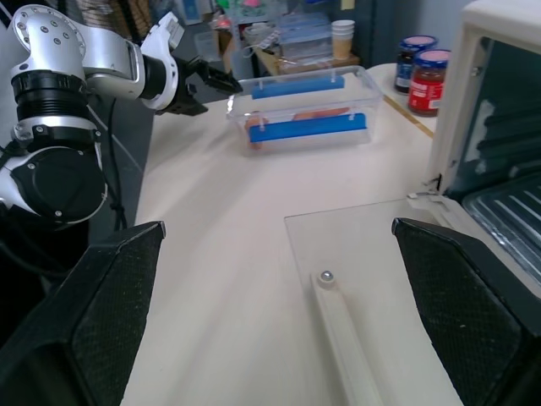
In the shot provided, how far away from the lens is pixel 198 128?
1.811 feet

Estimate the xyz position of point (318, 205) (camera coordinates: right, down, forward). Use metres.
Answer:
(0.058, 0.004, 0.372)

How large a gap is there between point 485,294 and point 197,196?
0.372m

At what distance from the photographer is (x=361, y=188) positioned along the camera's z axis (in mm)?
385

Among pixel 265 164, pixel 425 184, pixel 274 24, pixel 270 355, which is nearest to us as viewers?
pixel 270 355

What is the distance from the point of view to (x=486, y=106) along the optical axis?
0.841 ft

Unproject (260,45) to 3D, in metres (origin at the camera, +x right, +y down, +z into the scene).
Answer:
(-0.018, -0.611, 1.308)

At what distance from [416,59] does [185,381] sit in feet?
1.592

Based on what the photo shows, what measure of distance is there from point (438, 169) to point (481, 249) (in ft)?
0.824

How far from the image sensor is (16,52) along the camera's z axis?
0.997 feet

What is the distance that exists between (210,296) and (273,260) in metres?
0.066

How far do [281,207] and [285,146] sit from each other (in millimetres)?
112

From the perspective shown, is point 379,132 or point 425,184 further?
point 379,132

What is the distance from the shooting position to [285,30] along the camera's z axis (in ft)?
3.589

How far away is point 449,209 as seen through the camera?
0.289m

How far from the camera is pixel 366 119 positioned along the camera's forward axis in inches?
16.89

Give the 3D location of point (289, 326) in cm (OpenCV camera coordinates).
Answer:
(1.9, 9.8, 26.0)

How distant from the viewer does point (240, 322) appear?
27.0 cm

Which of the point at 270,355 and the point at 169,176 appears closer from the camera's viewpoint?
the point at 270,355

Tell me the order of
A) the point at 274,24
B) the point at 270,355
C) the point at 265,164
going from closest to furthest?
the point at 270,355 < the point at 265,164 < the point at 274,24

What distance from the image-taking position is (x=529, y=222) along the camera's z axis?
266mm

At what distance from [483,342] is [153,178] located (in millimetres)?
440
